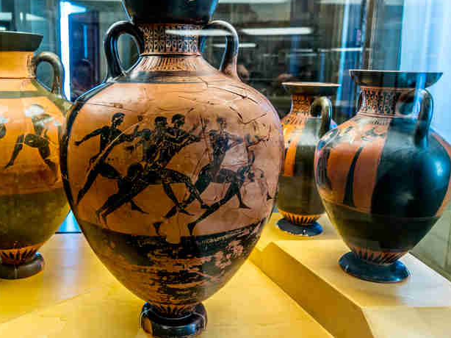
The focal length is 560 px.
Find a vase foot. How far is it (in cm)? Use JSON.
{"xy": [373, 270], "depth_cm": 126.2}
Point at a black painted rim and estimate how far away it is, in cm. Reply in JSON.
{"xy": [170, 4], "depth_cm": 97.6}
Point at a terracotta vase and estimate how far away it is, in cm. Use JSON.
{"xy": [1, 150], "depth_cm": 118.9}
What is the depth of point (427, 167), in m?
1.13
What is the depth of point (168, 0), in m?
0.97
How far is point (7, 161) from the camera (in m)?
1.20
